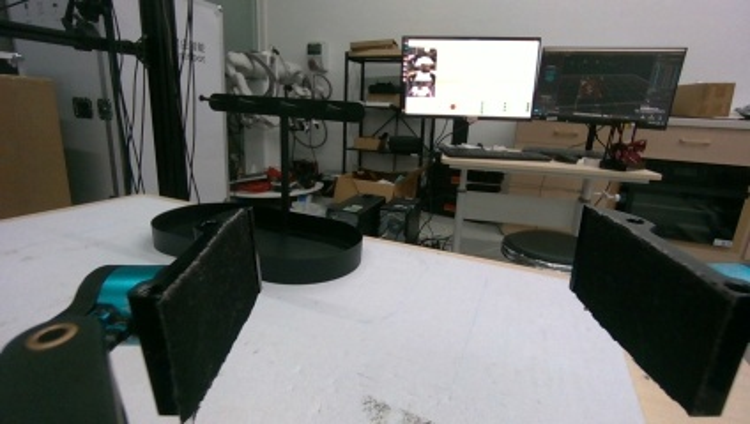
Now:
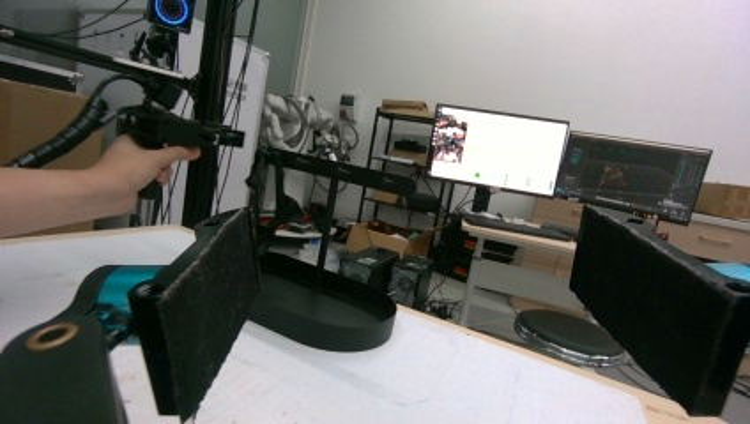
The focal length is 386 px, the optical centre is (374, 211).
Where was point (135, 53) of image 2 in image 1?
[68, 20]
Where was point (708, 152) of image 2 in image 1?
[683, 51]
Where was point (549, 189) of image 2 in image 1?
[526, 112]
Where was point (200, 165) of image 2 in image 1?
[166, 133]
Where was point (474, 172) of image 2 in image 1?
[450, 104]
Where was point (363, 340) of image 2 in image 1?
[330, 270]
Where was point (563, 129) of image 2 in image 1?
[535, 46]
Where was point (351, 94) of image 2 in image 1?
[317, 41]
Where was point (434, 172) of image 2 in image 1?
[408, 109]
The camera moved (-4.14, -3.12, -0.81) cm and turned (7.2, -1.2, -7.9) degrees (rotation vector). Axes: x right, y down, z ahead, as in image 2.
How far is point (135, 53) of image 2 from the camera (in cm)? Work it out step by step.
Match in image 1: (68, 20)
Lens distortion: small
Corrected for the turn = (68, 20) rotated by (-7.2, 1.2, 7.9) degrees = (121, 43)
Shift in x = 121 - 135 = -14 px
Pixels from centre = 121 - 374 = -253 px
Depth = (focal length · move right - pixels from centre · move ahead) / shift = (386 · (-4.14) - (-253) · (-0.81)) / (-14) = (-1598.04 - 204.93) / (-14) = -1802.97 / (-14) = 128.8 cm
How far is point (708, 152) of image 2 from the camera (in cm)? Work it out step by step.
Match in image 1: (683, 51)
Lens distortion: small
Corrected for the turn = (683, 51) rotated by (-7.2, 1.2, 7.9) degrees = (700, 146)
Shift in x = 700 - 708 = -8 px, too small to triangulate
Estimated depth ≈ 152.5 cm
